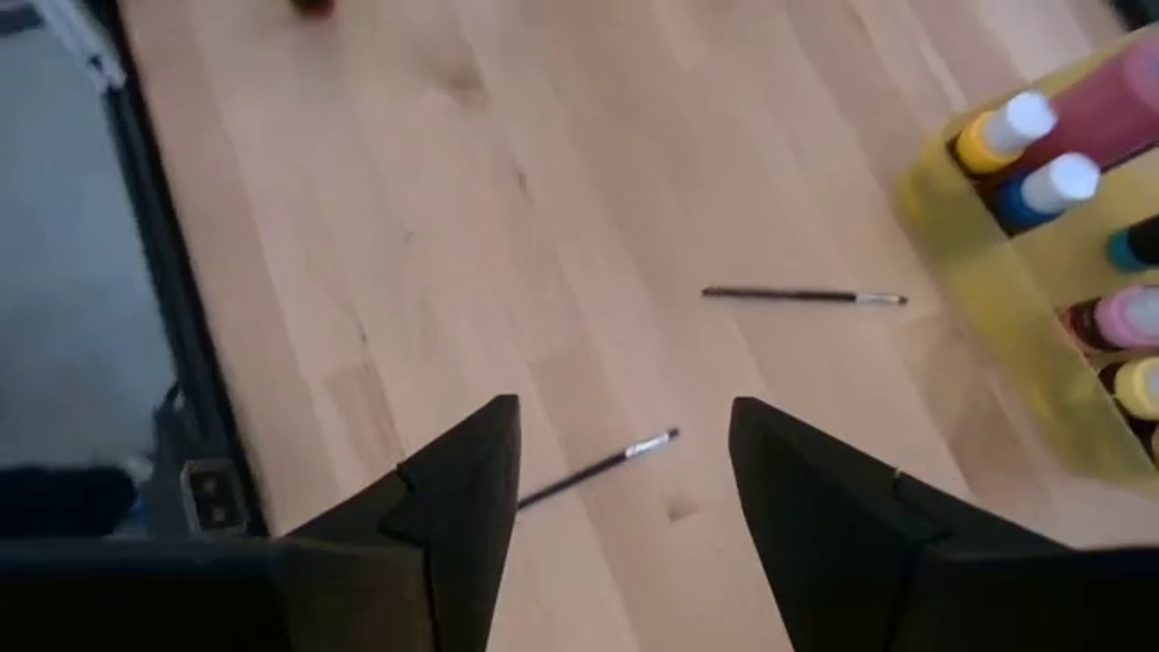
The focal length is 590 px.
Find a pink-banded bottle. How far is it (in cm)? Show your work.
Pixel: (1112, 323)
Edge pixels: (1108, 295), (1112, 349)
Span in pixels = √((1112 − 1108)² + (349 − 295)²) = 54 px
True span ≈ 3.1 cm
Distance = focal length × true span ÷ span in pixels = 590 × 3.1 ÷ 54 = 33.9 cm
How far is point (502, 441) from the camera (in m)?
0.087
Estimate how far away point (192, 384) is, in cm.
38.4
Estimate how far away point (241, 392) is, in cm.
38.8
